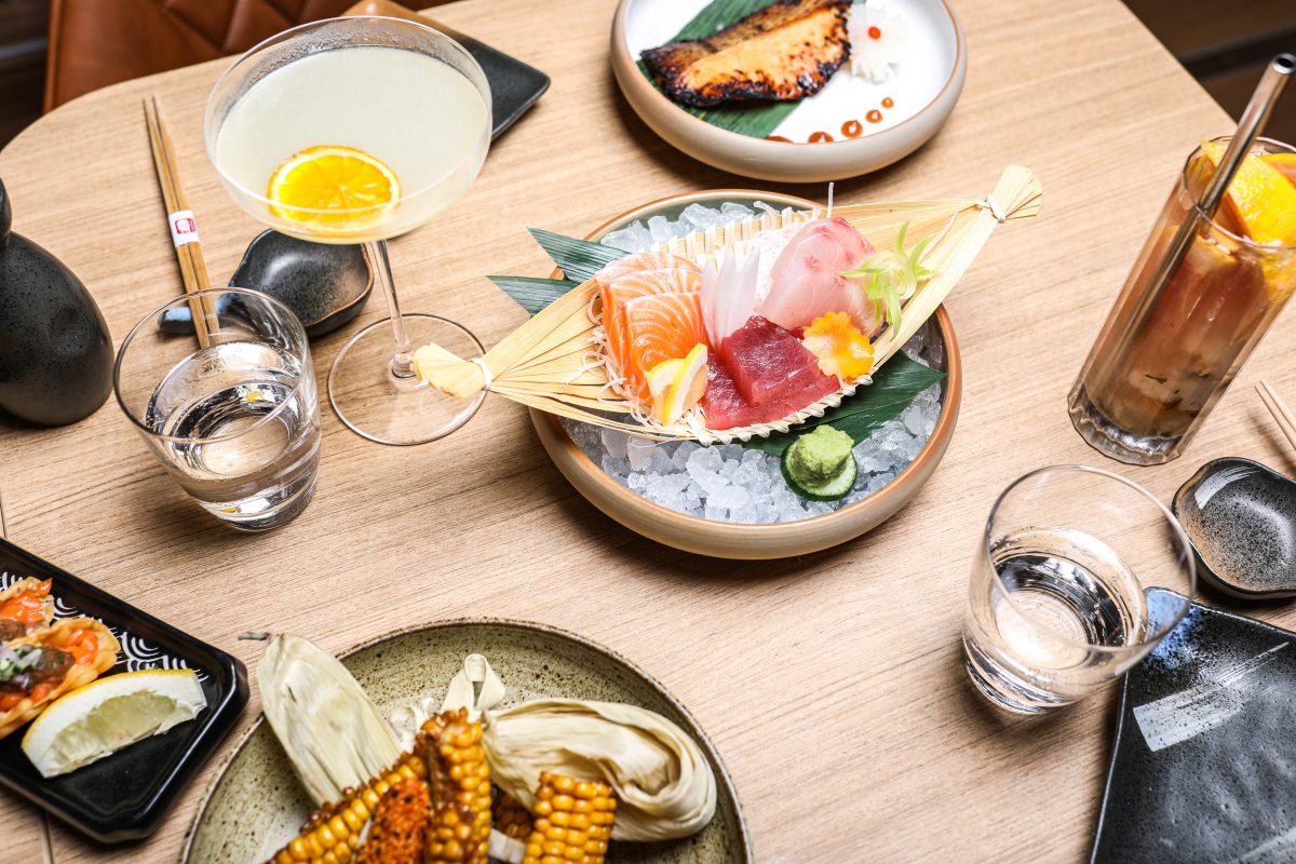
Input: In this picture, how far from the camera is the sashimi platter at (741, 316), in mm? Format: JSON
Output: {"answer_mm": 685}
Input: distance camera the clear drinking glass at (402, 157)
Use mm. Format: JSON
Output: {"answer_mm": 662}
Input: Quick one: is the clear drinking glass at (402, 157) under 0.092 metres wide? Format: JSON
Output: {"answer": false}
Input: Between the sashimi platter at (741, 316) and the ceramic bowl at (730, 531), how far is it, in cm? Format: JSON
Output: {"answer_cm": 11.6}
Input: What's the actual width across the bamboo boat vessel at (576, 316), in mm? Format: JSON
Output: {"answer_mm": 101}
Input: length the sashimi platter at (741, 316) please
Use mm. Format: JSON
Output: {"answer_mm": 299}
